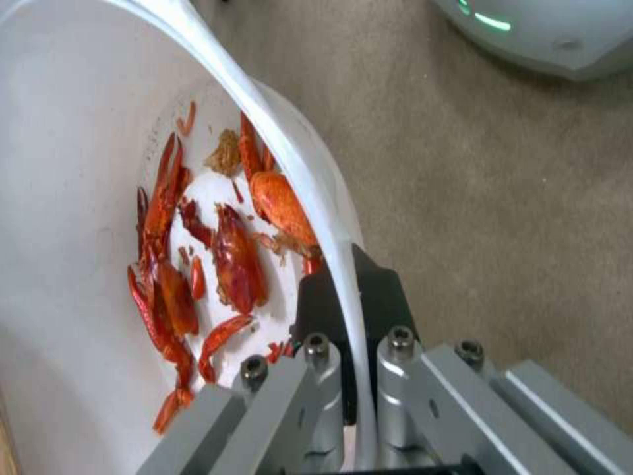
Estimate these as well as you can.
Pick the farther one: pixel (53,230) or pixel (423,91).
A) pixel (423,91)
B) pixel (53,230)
A) pixel (423,91)
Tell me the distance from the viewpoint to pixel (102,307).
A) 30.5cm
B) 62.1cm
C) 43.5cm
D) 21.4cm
D) 21.4cm
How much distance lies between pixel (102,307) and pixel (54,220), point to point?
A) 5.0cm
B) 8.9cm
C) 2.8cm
A) 5.0cm
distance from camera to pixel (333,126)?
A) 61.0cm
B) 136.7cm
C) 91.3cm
C) 91.3cm
